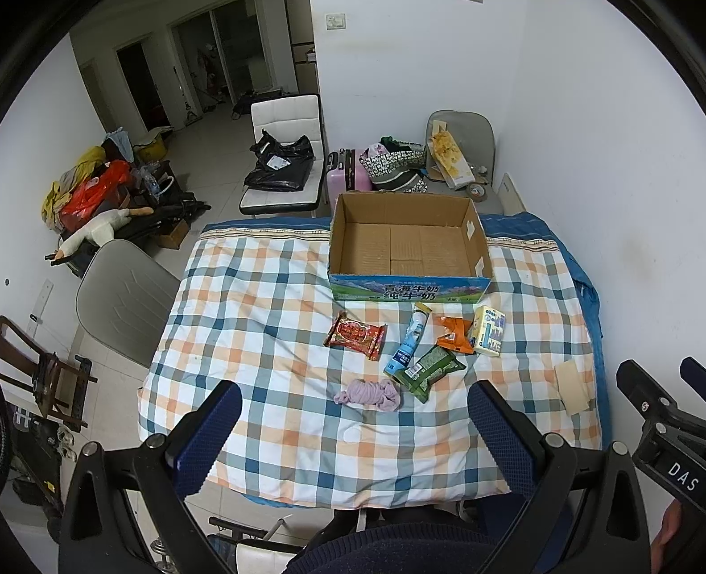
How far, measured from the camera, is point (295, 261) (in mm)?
650

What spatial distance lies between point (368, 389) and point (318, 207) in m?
1.101

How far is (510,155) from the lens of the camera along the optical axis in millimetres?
1076

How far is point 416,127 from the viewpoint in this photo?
1.247 m

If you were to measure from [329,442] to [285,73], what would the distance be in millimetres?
3798

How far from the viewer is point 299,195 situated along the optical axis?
4.190 feet

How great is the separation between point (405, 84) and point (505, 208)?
0.790 m

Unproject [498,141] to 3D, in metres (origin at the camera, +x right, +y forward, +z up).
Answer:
(0.787, 1.182, 0.803)

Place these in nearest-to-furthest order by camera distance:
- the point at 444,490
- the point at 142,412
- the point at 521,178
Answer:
the point at 444,490 < the point at 142,412 < the point at 521,178

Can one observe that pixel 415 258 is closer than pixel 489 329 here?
No

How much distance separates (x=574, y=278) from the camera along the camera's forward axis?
56.8 centimetres

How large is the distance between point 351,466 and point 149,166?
2585 millimetres

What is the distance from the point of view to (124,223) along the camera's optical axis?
4.183ft

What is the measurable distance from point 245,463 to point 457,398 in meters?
0.419

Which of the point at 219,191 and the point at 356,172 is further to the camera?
the point at 219,191

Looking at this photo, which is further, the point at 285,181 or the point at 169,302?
the point at 285,181

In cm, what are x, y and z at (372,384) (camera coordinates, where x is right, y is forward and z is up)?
(3.6, 47.4, -17.7)

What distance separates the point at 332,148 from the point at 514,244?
3.872ft

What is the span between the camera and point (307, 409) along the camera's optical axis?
1.502 ft

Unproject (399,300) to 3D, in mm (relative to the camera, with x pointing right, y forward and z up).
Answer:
(97, 566, -28)

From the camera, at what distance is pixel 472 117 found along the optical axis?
3.638 ft

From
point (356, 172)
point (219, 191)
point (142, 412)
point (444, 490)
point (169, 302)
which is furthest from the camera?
point (219, 191)

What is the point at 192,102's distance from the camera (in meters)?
2.991
